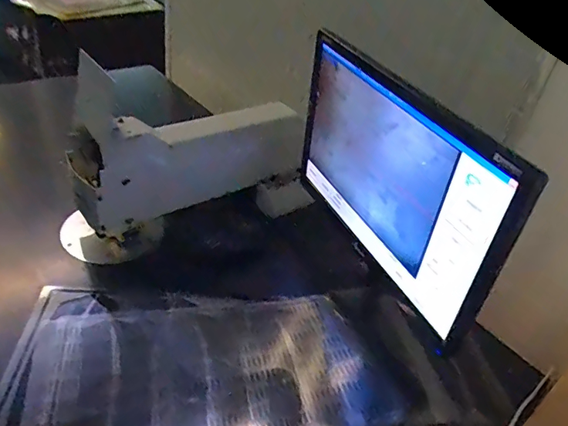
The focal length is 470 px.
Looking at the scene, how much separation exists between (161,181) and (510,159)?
0.549 metres

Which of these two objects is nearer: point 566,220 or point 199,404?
point 199,404

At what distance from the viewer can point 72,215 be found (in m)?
0.813

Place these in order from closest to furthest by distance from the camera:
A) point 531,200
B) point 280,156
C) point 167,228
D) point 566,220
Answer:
1. point 531,200
2. point 566,220
3. point 167,228
4. point 280,156

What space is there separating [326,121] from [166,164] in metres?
0.284

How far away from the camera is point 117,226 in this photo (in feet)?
2.665

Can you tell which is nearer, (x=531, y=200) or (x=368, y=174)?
(x=531, y=200)

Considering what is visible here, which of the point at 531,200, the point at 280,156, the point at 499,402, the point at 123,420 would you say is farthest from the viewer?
the point at 280,156

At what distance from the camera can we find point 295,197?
3.194ft

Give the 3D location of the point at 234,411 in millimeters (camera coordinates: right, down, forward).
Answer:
(-63, 251, 592)

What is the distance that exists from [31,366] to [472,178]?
0.596 metres

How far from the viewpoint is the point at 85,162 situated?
33.84 inches

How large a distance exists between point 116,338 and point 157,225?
22.9 cm

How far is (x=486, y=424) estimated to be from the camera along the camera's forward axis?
1.988ft

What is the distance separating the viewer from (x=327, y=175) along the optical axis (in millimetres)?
840

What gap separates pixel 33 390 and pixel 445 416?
1.711 feet

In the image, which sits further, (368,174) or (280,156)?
(280,156)

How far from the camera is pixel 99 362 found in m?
0.636

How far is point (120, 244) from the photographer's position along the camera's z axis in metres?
0.828

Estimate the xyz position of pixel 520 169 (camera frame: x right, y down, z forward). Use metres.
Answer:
(0.235, -0.043, 0.465)

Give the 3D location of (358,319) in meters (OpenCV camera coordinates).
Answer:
(0.119, 0.169, 0.747)

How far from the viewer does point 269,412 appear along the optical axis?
587 mm

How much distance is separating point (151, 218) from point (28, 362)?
0.985 ft
